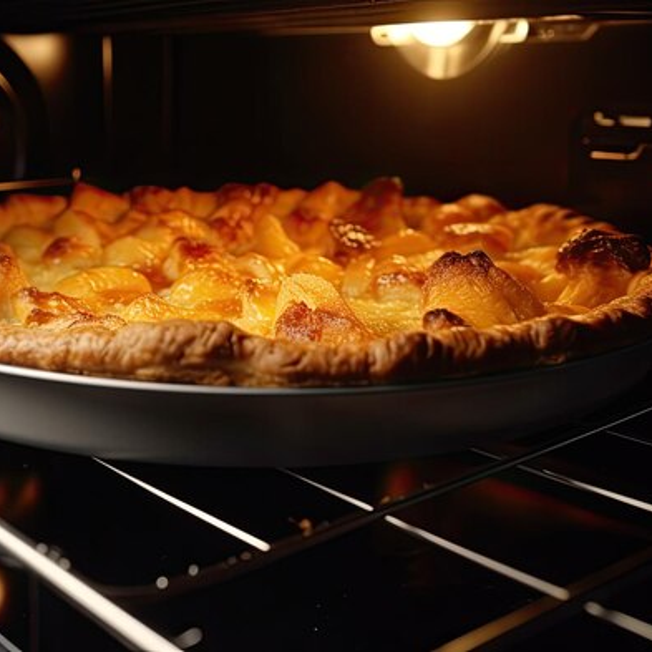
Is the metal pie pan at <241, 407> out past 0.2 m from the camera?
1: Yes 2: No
1
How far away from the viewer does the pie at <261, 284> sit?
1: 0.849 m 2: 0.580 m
2
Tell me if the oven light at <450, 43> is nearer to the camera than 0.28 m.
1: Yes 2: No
2
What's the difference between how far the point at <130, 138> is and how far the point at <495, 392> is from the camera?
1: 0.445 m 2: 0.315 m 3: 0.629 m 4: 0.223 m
2
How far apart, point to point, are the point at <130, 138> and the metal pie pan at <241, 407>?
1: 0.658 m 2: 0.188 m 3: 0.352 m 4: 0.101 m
3
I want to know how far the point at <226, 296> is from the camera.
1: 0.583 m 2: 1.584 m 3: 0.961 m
1
